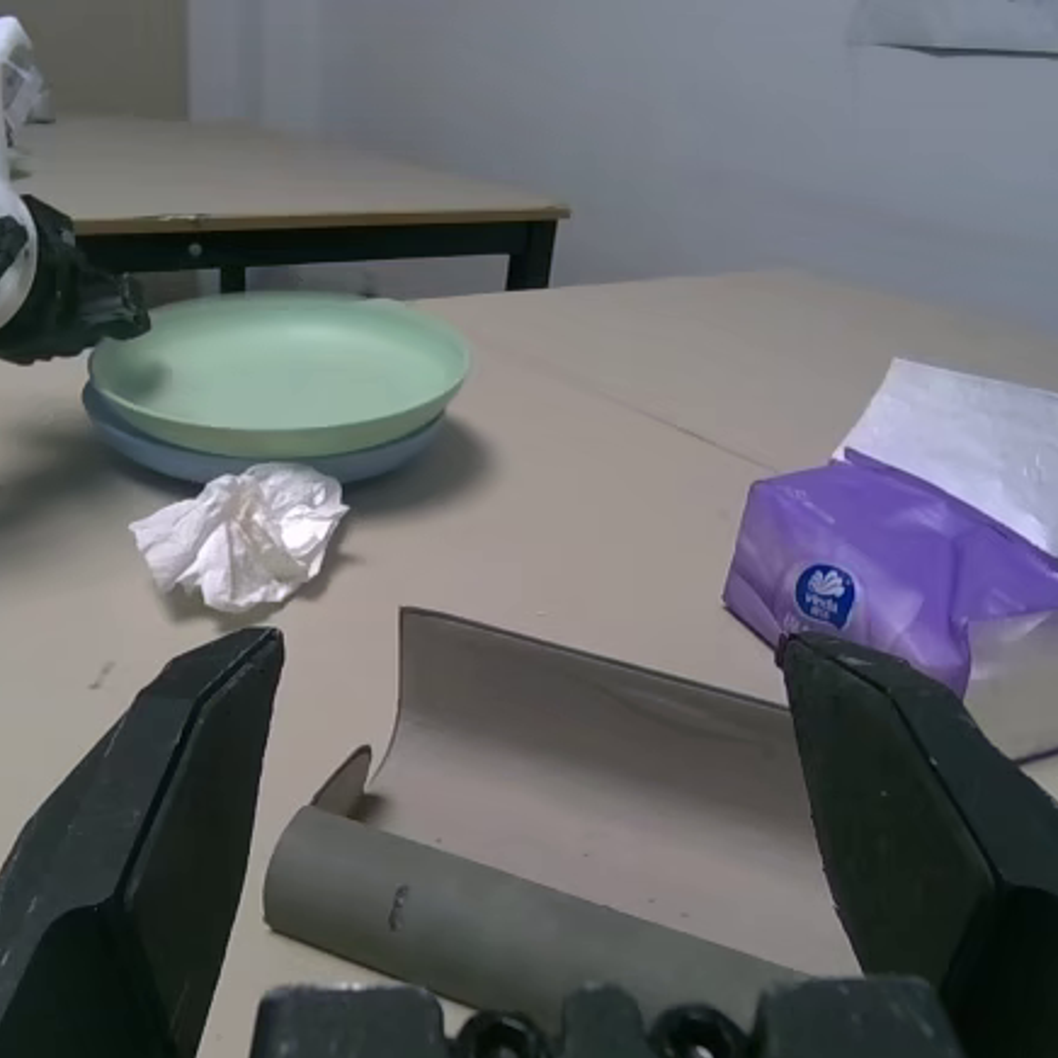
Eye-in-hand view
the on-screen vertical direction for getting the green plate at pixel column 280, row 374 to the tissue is down
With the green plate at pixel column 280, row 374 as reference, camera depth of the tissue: closer.
